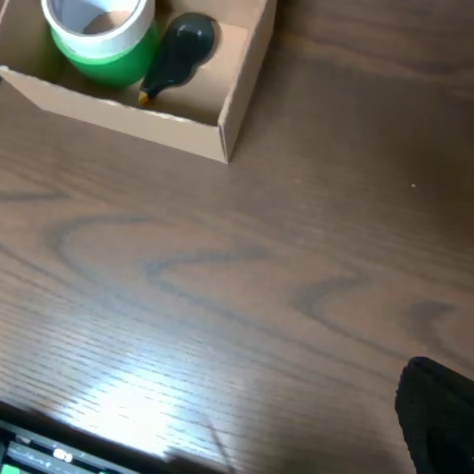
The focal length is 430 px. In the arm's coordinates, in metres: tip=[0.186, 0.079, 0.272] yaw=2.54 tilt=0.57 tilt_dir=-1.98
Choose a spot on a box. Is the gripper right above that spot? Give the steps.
Box: pixel (188, 132)
Where the gripper would land: (232, 317)
Offset right in the picture: about -0.031 m
Offset up in the picture: about 0.140 m
Picture right, in the arm's axes = (cos(yaw), sin(yaw)) = (cos(2.54), sin(2.54)) = (-0.824, 0.566)
Picture up, in the arm's axes = (-sin(yaw), cos(yaw)) = (-0.566, -0.824)
Move = offset right * picture right + offset up * picture up = -0.031 * (-0.824, 0.566) + 0.140 * (-0.566, -0.824) = (-0.054, -0.133) m
Goal = tip + move = (0.186, 0.079) + (-0.054, -0.133) = (0.132, -0.054) m
Length of the move = sqrt((-0.054)^2 + (-0.133)^2) = 0.144 m
Lined up (within 0.02 m)? 0.144 >= 0.02, so no
